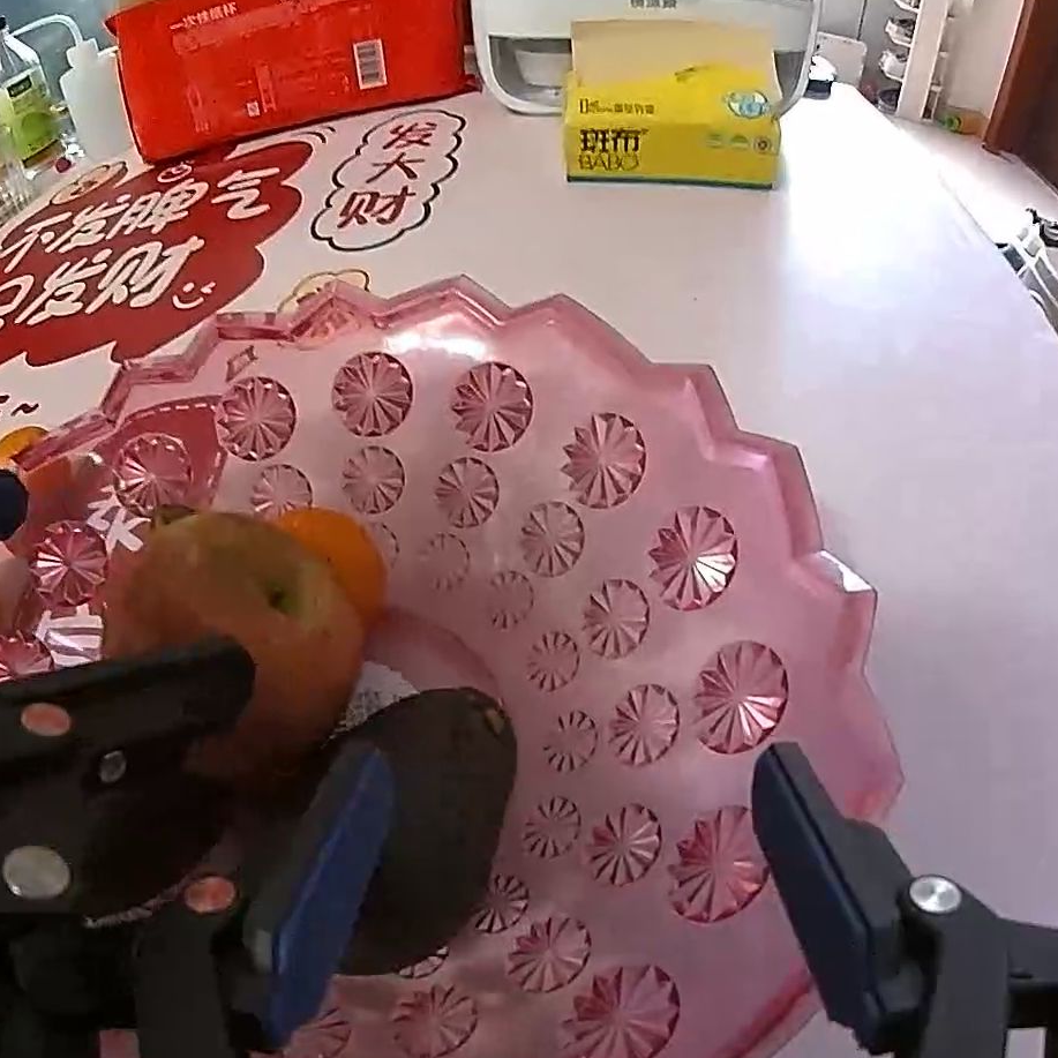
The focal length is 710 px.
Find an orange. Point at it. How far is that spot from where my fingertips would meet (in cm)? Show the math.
Where the fingertips would meet: pixel (575, 764), depth ~ 12.9 cm
Orange: pixel (372, 579), depth ~ 20.5 cm
Ahead = object depth - fingertip depth = 20.5 - 12.9 = 7.6 cm
Right of the fingertips ~ -6.0 cm
Down from the fingertips ~ -3.4 cm
Total distance = sqrt(ahead**2 + right**2 + down**2) = sqrt(7.6**2 + (-6.0)**2 + (-3.4)**2) = 10.3 cm
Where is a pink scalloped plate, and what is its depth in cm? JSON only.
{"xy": [609, 558], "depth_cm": 20.9}
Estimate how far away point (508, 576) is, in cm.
22.4
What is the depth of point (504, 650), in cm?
21.8
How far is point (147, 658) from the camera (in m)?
0.09
